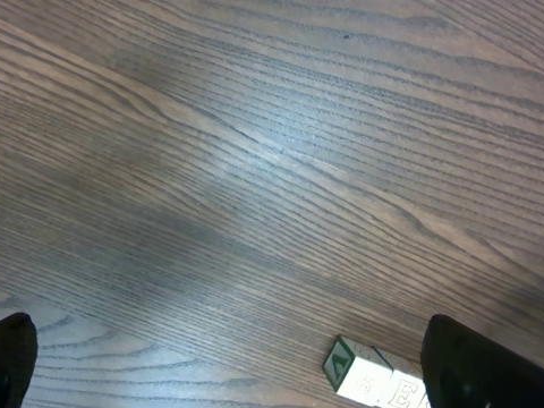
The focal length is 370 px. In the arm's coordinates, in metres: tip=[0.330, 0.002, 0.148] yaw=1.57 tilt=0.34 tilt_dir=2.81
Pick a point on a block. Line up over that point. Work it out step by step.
Block: at (356, 370)
Where the gripper would land: (196, 223)
Error right in the picture ≈ 0.106 m
Error up in the picture ≈ -0.095 m
Picture right, in the arm's axes = (cos(yaw), sin(yaw)) = (cos(1.57), sin(1.57)) = (0.001, 1.000)
Picture up, in the arm's axes = (-sin(yaw), cos(yaw)) = (-1.000, 0.001)
Move = error right × picture right + error up × picture up = 0.106 × (0.001, 1.000) + (-0.095) × (-1.000, 0.001) = (0.095, 0.106) m
New position = tip + move = (0.330, 0.002) + (0.095, 0.106) = (0.425, 0.108) m
Length of the move = √(0.095² + 0.106²) = 0.142 m
Already lined up (within 0.02 m)? 0.142 ≥ 0.02, so no
